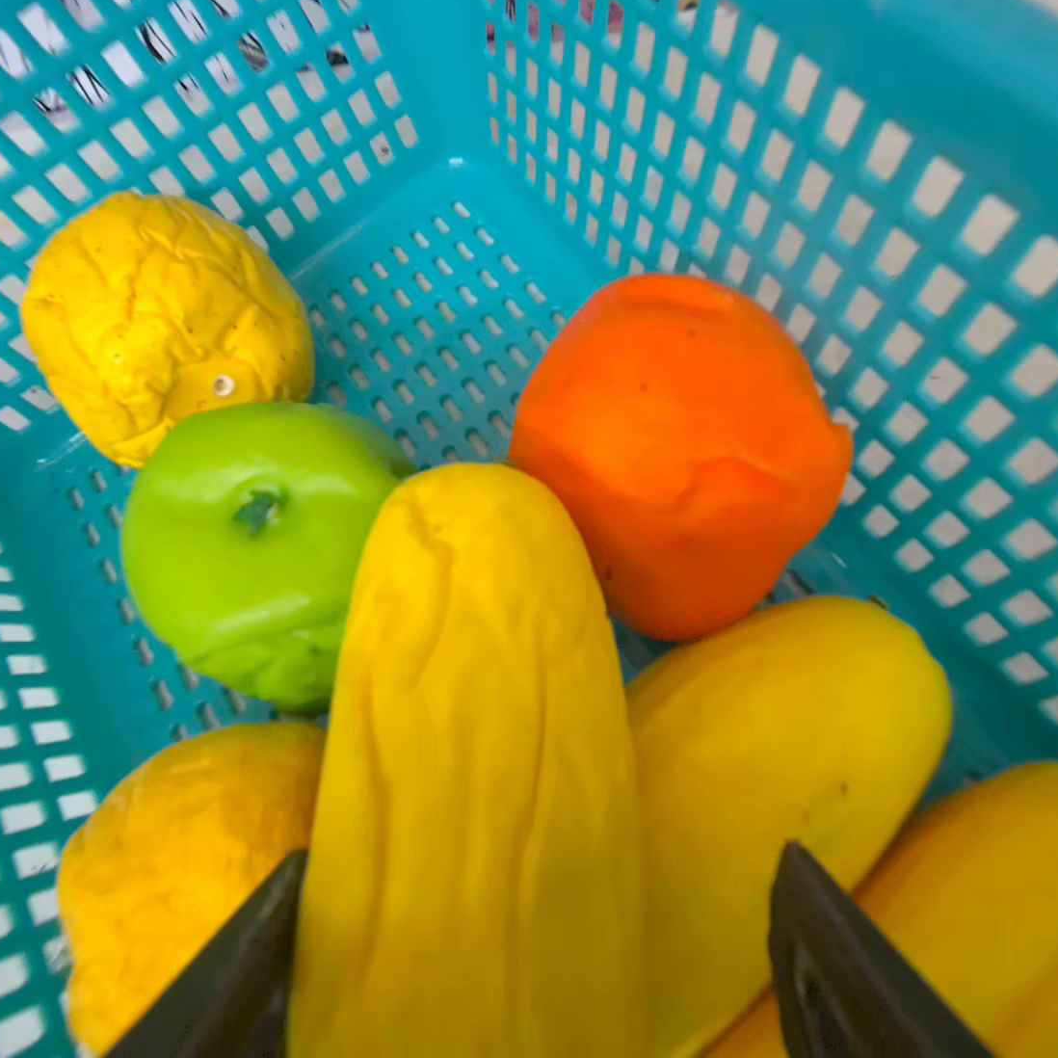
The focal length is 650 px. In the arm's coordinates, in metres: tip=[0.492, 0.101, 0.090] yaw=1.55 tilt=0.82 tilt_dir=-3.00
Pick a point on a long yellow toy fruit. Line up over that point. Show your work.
Long yellow toy fruit: at (468, 703)
Going straight down, the gripper lands at: (537, 885)
Gap right in the image ≈ -0.007 m
Gap up in the image ≈ 0.023 m
Image right, in the arm's axes = (cos(yaw), sin(yaw)) = (cos(1.55), sin(1.55)) = (0.021, 1.000)
Image up, in the arm's axes = (-sin(yaw), cos(yaw)) = (-1.000, 0.021)
Move = gap right * image right + gap up * image up = -0.007 * (0.021, 1.000) + 0.023 * (-1.000, 0.021) = (-0.023, -0.007) m
Goal = tip + move = (0.492, 0.101) + (-0.023, -0.007) = (0.469, 0.094) m
Distance to move = sqrt((-0.023)^2 + (-0.007)^2) = 0.024 m
Lined up before the move (within 0.02 m)? 0.024 >= 0.02, so no
